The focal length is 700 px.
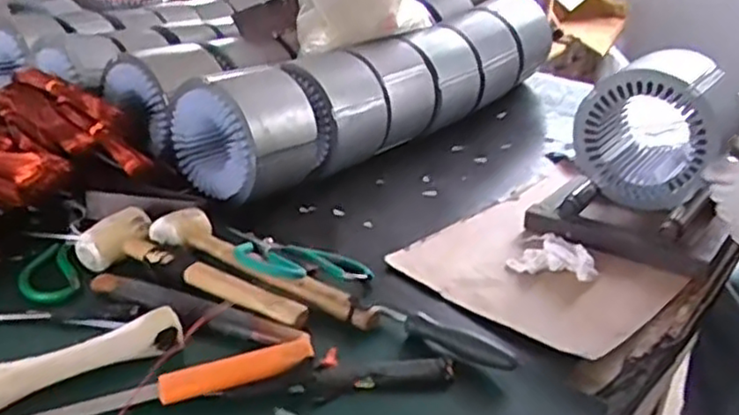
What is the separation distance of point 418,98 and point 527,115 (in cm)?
30.4

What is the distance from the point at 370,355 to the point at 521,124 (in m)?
0.72

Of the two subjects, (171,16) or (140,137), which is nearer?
(140,137)

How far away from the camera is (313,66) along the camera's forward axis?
1.04 metres

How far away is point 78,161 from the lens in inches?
33.17

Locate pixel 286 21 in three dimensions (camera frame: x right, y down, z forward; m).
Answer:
(-0.128, -0.288, 1.083)

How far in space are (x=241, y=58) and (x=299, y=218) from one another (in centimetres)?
36.5

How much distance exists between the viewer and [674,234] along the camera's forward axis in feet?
2.40

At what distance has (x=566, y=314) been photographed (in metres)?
0.67

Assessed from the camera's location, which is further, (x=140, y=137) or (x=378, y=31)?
(x=378, y=31)

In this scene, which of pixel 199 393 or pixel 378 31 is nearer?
pixel 199 393

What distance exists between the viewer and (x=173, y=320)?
58.9 centimetres

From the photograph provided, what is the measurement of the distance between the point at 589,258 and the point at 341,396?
0.32 meters

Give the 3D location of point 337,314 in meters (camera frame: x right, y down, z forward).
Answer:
(-0.029, 0.098, 0.636)

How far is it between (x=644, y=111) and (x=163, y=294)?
80.4cm

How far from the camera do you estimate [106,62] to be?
986 millimetres

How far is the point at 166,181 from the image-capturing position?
91.7 cm

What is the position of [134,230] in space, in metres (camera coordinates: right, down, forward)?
(-0.247, 0.024, 0.739)

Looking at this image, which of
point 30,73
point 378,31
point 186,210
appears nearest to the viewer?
point 186,210

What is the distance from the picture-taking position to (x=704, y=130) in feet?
2.45

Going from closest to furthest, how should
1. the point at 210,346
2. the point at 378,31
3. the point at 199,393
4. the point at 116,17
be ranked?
the point at 199,393
the point at 210,346
the point at 378,31
the point at 116,17

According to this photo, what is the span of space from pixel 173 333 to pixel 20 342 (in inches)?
5.70

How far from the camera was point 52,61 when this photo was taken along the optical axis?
3.341 ft
